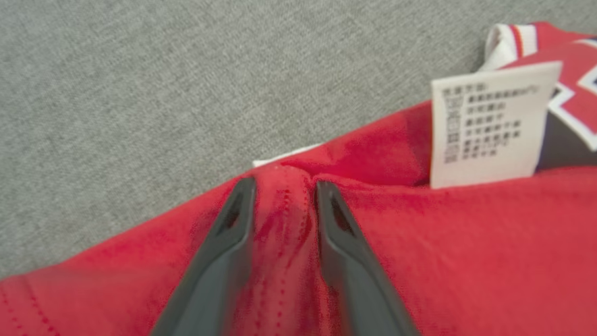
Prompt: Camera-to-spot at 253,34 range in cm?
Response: 11.3cm.

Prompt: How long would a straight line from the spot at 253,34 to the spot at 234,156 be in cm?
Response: 4.5cm.

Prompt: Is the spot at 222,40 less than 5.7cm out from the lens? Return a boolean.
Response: False

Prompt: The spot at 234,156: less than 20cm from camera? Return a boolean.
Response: True

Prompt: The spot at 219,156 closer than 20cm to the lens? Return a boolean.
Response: True

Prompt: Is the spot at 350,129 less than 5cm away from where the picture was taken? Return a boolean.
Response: False

